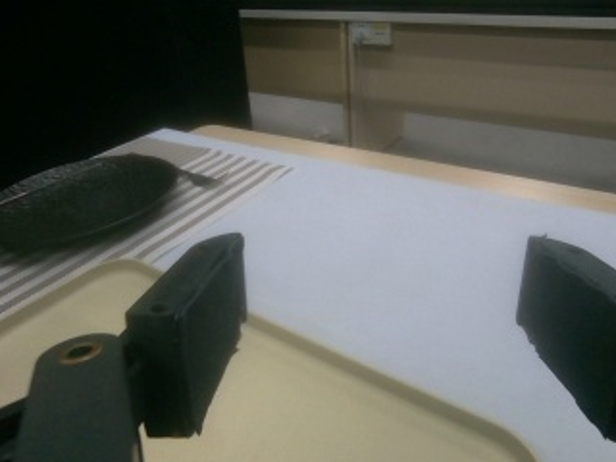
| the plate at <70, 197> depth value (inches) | 20.4 |
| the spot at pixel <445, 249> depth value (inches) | 15.4 |
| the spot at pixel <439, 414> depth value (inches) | 9.6 |
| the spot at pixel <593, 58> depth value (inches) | 49.5 |
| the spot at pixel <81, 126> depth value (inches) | 37.2 |
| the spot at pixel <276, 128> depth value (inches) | 76.4 |
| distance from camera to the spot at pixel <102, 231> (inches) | 18.5 |
